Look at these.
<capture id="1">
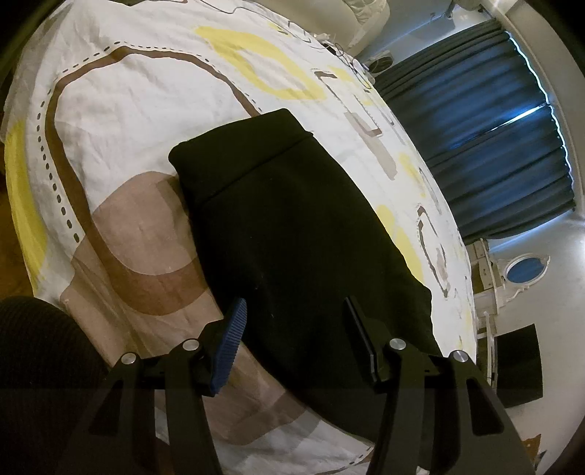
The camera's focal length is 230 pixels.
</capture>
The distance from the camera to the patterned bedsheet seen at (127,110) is 4.2 inches.
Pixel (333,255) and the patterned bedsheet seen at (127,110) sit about 7.7 inches from each other.
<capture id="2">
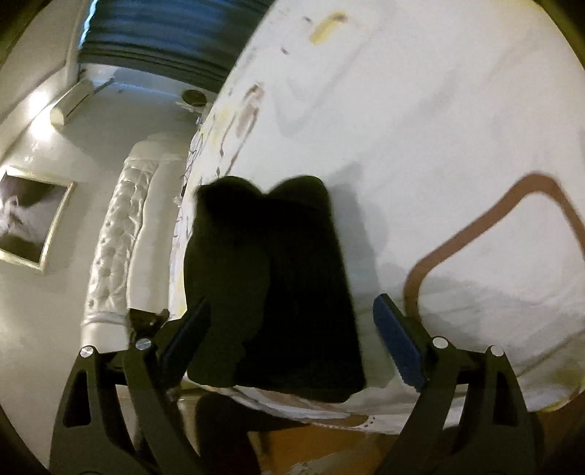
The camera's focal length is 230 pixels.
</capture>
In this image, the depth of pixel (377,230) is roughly 5.4 inches.
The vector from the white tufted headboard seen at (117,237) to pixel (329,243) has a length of 59.0 inches.
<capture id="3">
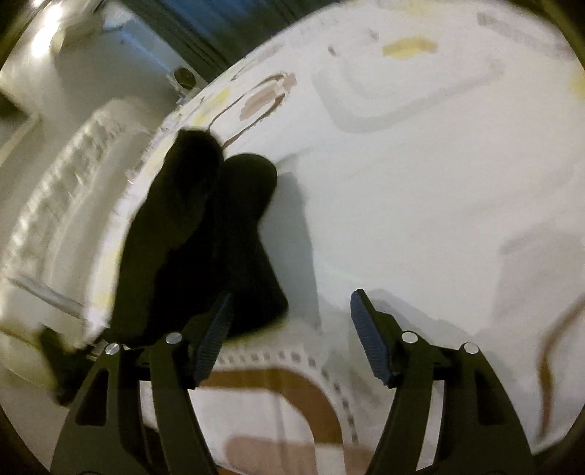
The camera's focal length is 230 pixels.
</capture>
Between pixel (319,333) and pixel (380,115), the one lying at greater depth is pixel (380,115).
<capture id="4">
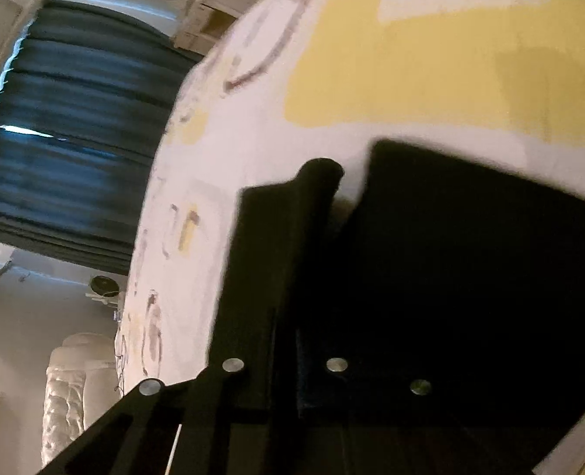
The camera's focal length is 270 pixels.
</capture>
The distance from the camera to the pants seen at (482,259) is 2.9 inches.
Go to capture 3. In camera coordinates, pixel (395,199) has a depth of 5.6 inches.
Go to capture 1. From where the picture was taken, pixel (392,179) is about 18.5 inches away.
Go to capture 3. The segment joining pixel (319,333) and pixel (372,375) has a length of 1.7 inches.
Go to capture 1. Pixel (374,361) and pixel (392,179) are 19.2 inches apart.
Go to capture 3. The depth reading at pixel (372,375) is 4.0 inches.
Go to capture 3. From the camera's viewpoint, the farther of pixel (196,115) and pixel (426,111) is pixel (196,115).
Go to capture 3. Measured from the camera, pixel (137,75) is 61.7 inches away.
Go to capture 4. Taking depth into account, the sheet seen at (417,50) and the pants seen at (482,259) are 4.4 inches apart.
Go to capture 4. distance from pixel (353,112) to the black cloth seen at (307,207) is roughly 2.7 inches
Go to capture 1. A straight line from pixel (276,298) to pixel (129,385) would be 3.9 inches long.
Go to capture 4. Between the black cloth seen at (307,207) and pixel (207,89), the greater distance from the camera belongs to pixel (207,89).
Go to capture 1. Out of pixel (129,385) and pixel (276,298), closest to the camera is pixel (129,385).
